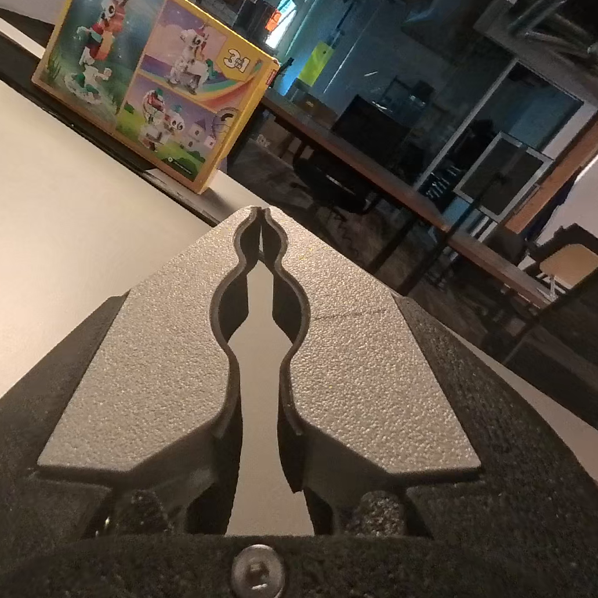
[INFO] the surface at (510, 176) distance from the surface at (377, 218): 309.8 centimetres
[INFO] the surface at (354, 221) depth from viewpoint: 430.8 centimetres
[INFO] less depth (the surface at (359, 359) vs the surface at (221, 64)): The surface at (359, 359)
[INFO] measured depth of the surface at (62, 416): 7.2 centimetres
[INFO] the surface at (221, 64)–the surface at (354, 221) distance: 399.2 centimetres
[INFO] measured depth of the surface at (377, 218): 499.3 centimetres
